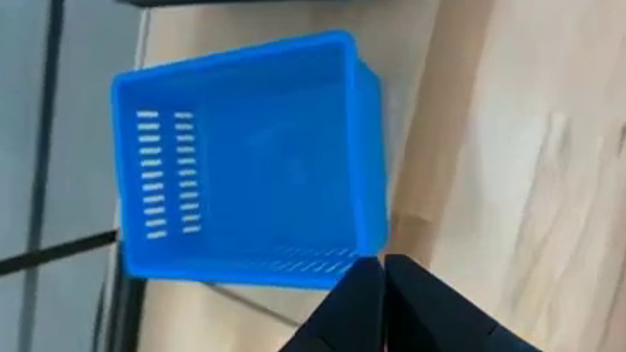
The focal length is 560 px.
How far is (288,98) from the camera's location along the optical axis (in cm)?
31.6

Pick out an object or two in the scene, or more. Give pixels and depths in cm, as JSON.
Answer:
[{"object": "blue shelf basket", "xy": [254, 163], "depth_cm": 33.8}]

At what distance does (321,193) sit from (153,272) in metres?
0.104

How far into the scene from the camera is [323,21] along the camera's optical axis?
321 millimetres

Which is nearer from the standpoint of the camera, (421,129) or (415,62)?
(415,62)

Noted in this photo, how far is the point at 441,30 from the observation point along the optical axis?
32.2cm

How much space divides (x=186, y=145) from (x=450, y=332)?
294mm

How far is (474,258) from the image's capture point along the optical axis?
0.319 meters

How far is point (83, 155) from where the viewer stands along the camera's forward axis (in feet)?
5.929

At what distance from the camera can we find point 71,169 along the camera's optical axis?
184.3cm

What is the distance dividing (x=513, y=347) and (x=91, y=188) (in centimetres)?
187.5

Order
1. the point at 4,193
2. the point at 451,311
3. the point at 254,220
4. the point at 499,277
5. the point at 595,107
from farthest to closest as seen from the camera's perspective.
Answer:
the point at 4,193 → the point at 254,220 → the point at 499,277 → the point at 595,107 → the point at 451,311

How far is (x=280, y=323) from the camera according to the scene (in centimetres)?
39.1

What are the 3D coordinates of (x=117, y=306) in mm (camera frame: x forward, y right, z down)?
(454, -159, 106)

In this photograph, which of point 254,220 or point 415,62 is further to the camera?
point 254,220

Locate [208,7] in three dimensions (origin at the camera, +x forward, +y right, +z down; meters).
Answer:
(0.362, -0.067, -0.108)

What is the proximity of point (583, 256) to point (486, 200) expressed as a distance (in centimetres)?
5.9

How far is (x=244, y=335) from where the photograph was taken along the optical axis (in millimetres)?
408
